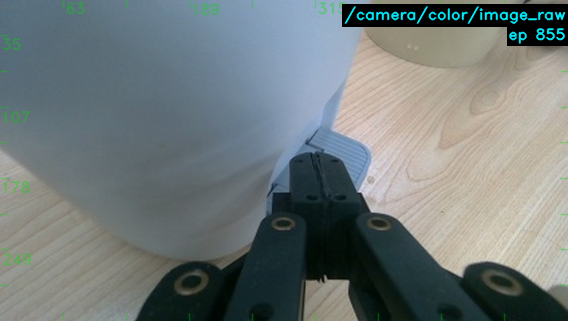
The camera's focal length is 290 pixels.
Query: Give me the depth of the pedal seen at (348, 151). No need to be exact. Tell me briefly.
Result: 0.17 metres or so.
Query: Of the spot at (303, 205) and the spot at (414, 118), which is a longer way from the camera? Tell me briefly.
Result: The spot at (414, 118) is farther.
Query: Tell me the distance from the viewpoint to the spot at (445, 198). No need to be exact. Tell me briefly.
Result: Looks like 0.19 metres.
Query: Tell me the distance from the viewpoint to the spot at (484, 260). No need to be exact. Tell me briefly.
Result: 0.17 metres or so.
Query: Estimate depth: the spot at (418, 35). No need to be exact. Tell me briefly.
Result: I'd say 0.27 metres.
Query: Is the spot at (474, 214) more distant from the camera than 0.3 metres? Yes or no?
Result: no
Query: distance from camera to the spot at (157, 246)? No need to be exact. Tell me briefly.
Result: 0.14 metres.
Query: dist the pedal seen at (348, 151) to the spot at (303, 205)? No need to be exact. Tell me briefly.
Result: Best guess: 0.10 metres.
